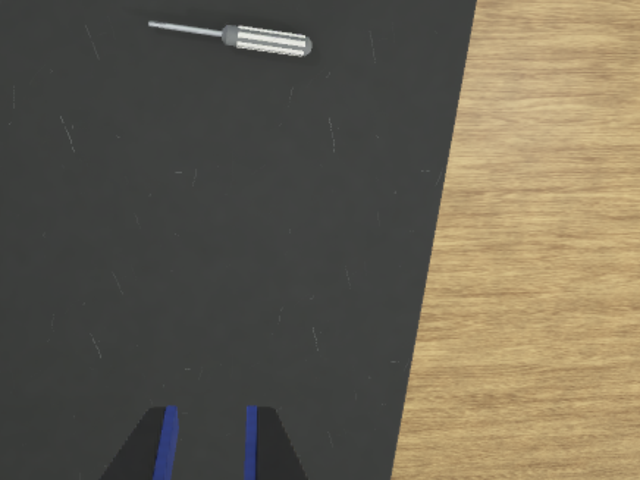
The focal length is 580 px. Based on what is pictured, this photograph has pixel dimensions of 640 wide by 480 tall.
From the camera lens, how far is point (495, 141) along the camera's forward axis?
129.6cm

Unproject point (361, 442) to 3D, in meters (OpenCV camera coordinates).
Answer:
(0.039, 0.196, 0.576)

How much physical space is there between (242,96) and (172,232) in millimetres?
118

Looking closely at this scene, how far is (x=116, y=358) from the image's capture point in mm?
482

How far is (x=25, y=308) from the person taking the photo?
1.458 ft

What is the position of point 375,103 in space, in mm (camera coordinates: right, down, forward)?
(38, -96, 409)

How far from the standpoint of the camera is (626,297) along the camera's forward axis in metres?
1.580

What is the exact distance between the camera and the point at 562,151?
4.383ft

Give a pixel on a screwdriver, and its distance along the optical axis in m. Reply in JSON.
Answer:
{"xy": [250, 38], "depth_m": 0.361}

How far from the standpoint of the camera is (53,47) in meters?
0.355

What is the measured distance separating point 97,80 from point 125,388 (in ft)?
0.883

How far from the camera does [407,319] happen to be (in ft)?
1.673

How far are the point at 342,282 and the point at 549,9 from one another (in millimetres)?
954

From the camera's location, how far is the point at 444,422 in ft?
5.601
